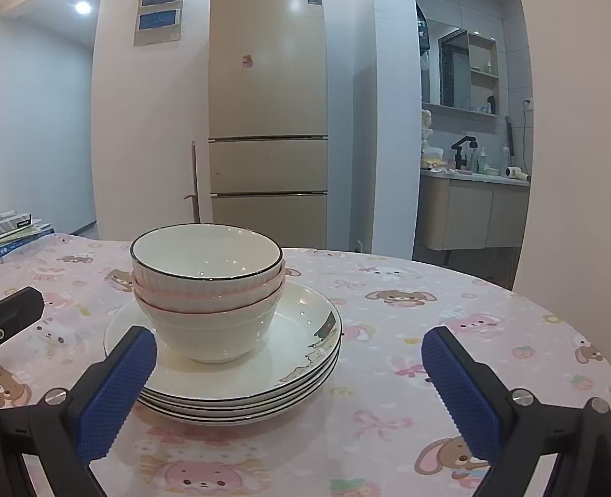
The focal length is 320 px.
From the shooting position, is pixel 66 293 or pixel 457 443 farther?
pixel 66 293

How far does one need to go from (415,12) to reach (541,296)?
1396 millimetres

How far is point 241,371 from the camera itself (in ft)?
0.711

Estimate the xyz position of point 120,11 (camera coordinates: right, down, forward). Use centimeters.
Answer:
(-110.8, -143.7, 128.4)

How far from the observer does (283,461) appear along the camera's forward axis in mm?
165

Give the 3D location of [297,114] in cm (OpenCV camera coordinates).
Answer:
(-3.0, -54.1, 121.2)

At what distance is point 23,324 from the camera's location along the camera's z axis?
0.324 ft

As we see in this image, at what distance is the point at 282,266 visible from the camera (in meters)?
0.219

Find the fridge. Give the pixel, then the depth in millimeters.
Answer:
[268,94], 1174 millimeters

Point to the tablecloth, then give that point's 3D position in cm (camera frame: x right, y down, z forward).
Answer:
(394, 405), at (6.8, 11.8, 21.3)

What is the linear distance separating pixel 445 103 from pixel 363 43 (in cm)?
65.8

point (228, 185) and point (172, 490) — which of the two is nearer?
point (172, 490)

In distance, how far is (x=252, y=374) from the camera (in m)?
0.213

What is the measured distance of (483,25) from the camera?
4.991 feet

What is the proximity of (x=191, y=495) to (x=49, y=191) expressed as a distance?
3.224 m

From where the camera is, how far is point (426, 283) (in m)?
0.435

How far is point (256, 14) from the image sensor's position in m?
1.054

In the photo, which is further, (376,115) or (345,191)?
(345,191)

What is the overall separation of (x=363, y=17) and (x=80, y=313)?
170.9 cm
